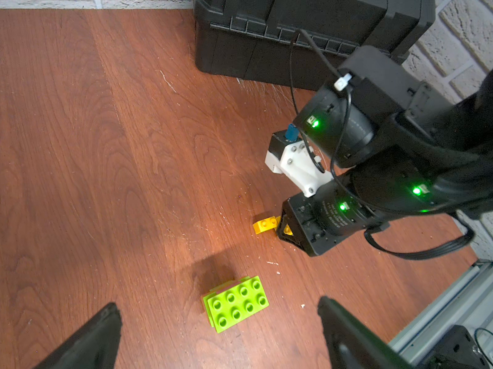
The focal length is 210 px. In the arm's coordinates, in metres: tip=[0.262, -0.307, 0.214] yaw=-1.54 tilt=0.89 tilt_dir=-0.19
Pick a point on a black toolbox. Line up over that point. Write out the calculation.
Black toolbox: pixel (244, 29)
Where the gripper would land: (183, 291)
Gap right in the picture ≈ 0.063 m
Gap up in the picture ≈ 0.355 m
Picture right, in the arm's axes = (cos(yaw), sin(yaw)) = (cos(-1.54), sin(-1.54)) = (0.031, -1.000)
Picture up, in the arm's axes = (-sin(yaw), cos(yaw)) = (1.000, 0.031)
Move = gap right × picture right + gap up × picture up = 0.063 × (0.031, -1.000) + 0.355 × (1.000, 0.031) = (0.357, -0.052) m
New position = tip + move = (0.262, -0.307) + (0.357, -0.052) = (0.619, -0.359) m
Distance to move = √(0.357² + (-0.052)²) = 0.361 m
Lined up before the move (within 0.02 m)? 0.361 ≥ 0.02, so no
